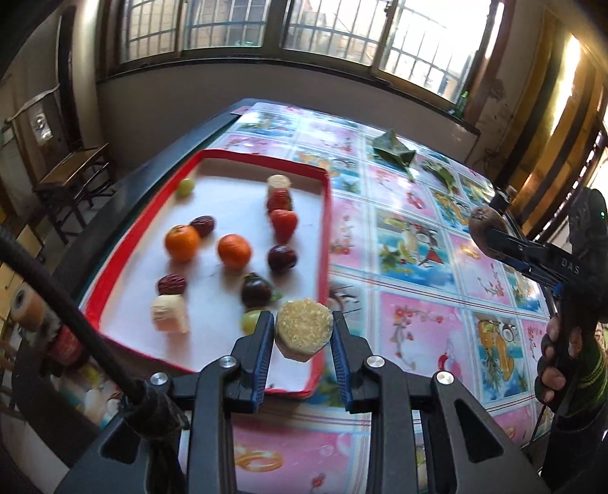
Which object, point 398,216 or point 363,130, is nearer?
point 398,216

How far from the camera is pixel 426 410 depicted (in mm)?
64

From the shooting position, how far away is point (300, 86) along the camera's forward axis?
3.389 feet

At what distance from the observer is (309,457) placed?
12.5 cm

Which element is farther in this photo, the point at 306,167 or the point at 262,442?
the point at 306,167

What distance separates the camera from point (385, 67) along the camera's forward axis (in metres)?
0.977

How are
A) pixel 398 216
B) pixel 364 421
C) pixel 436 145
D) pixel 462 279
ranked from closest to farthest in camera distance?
pixel 364 421 → pixel 462 279 → pixel 398 216 → pixel 436 145

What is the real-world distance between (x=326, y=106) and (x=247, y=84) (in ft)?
1.546

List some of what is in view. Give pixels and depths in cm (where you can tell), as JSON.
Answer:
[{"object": "wooden chair", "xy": [72, 171]}, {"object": "pale yellow round fruit slice", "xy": [303, 329], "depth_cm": 10.5}, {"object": "red-rimmed white tray", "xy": [326, 228], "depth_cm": 25.4}]

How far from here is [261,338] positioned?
0.311ft

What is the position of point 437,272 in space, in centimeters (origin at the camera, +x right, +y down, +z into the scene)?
(18.2, 2.0, 27.5)

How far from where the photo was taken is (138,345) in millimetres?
152

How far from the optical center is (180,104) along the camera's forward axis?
3.611ft

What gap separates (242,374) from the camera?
75 millimetres

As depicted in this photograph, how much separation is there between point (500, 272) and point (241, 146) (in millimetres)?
527

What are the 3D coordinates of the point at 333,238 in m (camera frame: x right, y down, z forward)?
(0.038, -0.023, 0.277)

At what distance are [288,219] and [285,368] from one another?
14.7 cm

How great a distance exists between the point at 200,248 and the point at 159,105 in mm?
1551
